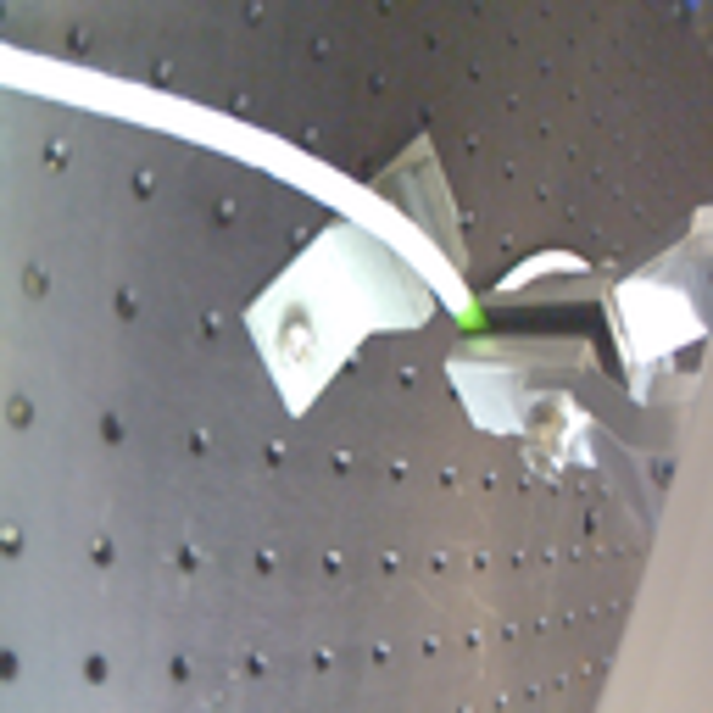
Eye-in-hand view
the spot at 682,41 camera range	15.5 inches.
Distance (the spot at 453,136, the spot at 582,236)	3.9 inches.
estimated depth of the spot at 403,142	8.2 inches.
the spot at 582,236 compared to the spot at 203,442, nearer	The spot at 203,442.
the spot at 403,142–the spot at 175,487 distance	4.8 inches.
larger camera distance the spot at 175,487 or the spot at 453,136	The spot at 453,136.
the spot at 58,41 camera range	5.4 inches.
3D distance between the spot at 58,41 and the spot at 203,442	3.7 inches.
